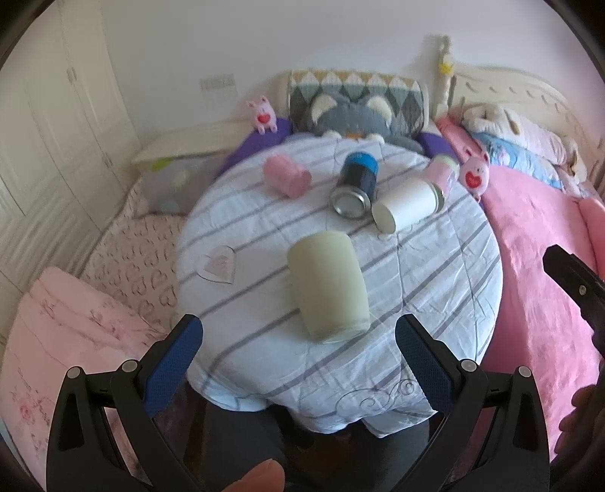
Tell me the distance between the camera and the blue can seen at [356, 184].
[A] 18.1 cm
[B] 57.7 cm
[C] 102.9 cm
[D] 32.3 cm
D
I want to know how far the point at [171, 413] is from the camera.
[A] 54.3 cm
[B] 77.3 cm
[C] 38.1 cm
A
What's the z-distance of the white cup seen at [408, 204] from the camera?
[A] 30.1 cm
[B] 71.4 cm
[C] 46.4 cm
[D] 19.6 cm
A
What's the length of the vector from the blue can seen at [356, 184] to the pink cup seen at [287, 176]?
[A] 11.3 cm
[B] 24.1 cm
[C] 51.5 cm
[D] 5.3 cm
A
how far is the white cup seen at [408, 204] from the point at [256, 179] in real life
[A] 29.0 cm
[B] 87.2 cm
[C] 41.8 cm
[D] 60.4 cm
A
